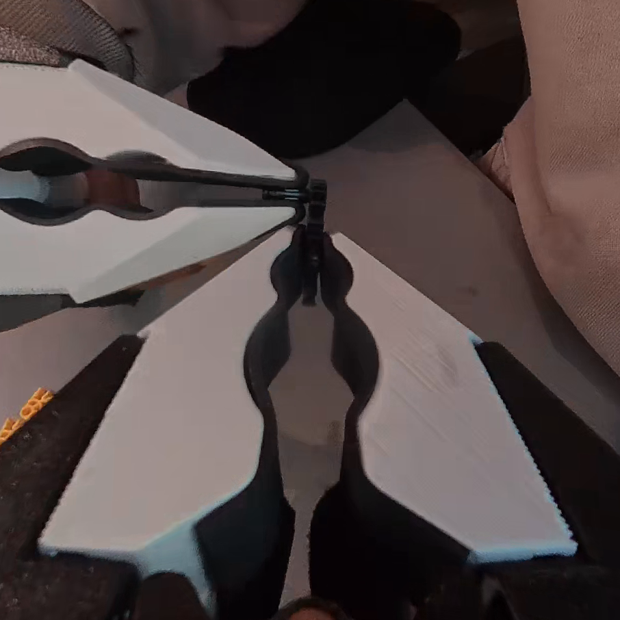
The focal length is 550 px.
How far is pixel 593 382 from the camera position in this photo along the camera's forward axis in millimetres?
212

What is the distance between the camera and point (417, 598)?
0.077m

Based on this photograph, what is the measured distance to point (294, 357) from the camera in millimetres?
238

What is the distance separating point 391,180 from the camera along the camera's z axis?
29.5 cm

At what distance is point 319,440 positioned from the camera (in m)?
0.214

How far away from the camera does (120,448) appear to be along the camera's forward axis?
0.254ft
